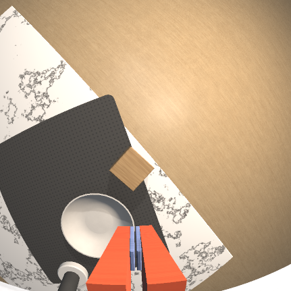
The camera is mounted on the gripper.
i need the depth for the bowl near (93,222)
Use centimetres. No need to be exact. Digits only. 39
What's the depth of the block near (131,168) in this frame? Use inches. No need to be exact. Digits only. 13
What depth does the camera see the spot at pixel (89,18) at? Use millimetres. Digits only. 1197
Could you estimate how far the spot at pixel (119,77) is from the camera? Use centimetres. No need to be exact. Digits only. 124
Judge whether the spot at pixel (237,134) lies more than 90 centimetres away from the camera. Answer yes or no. yes
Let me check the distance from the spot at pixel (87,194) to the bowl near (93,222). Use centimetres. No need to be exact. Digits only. 9
